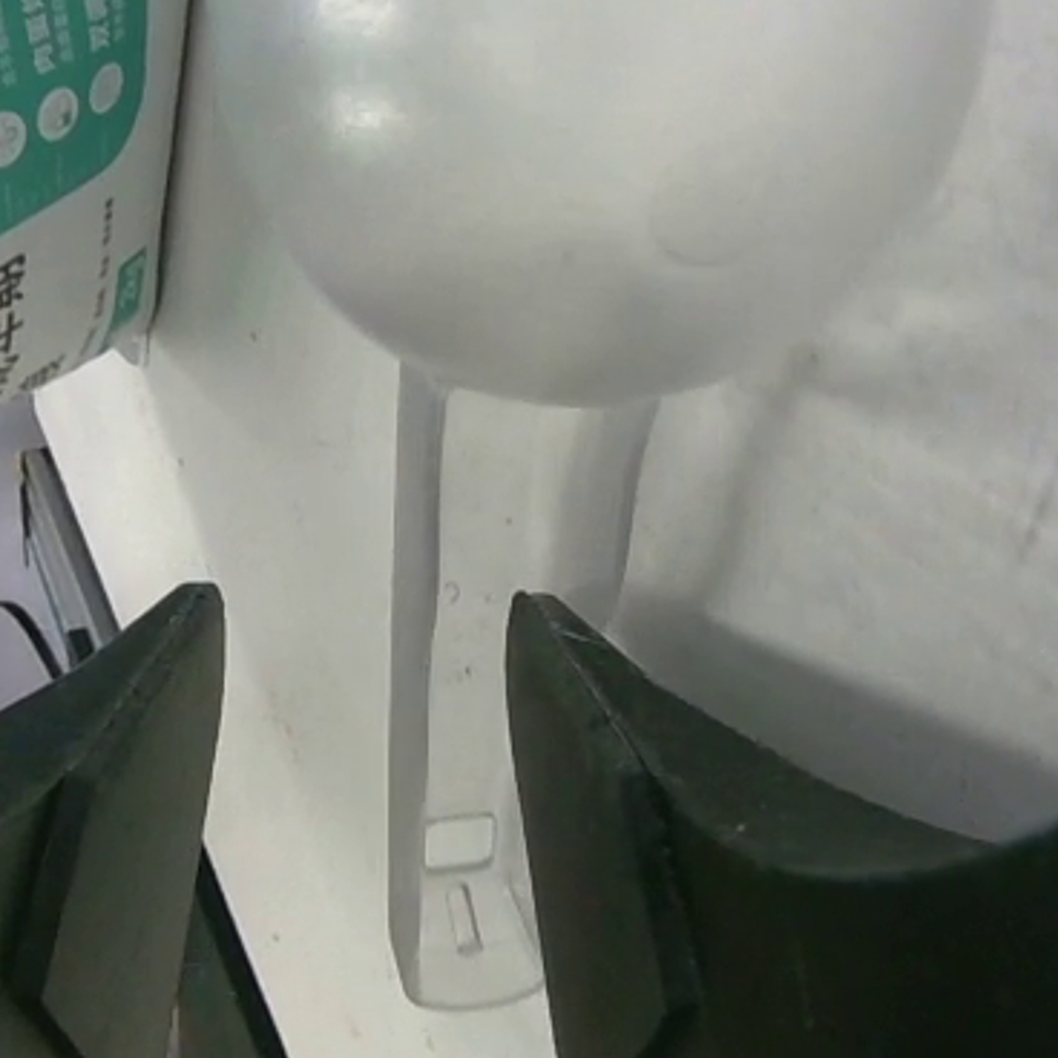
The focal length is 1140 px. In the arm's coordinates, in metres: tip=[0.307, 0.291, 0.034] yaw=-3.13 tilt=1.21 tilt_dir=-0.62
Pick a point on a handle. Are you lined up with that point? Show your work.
Handle: at (516, 493)
Spot straight below the gripper: (572, 581)
Error right in the image ~ -0.016 m
Error up in the image ~ 0.008 m
Image right, in the arm's axes = (cos(yaw), sin(yaw)) = (cos(-3.13), sin(-3.13)) = (-1.000, -0.012)
Image up, in the arm's axes = (-sin(yaw), cos(yaw)) = (0.012, -1.000)
Move = error right * image right + error up * image up = -0.016 * (-1.000, -0.012) + 0.008 * (0.012, -1.000) = (0.016, -0.008) m
Target = tip + move = (0.307, 0.291) + (0.016, -0.008) = (0.323, 0.283) m
Distance to move = sqrt(0.016**2 + (-0.008)**2) = 0.018 m
Lined up (within 0.02 m)? 0.018 < 0.02, so yes
